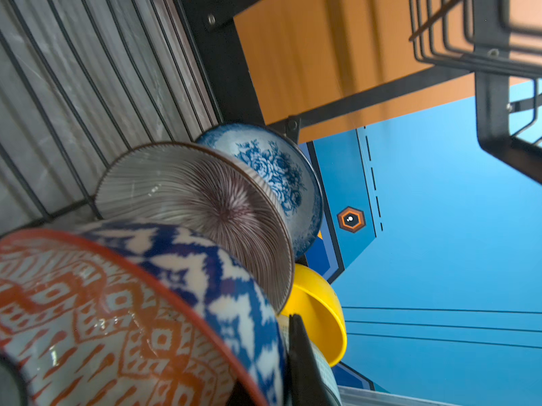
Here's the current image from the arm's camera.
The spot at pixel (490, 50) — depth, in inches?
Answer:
about 5.4 inches
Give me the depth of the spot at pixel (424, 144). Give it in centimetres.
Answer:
about 28.8 centimetres
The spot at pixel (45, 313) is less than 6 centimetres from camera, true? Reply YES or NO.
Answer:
NO
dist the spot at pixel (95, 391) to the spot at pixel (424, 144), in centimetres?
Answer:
about 36.5 centimetres
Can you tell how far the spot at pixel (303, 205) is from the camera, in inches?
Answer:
about 8.0 inches
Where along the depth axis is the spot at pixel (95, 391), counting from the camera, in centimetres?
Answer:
about 10.6 centimetres
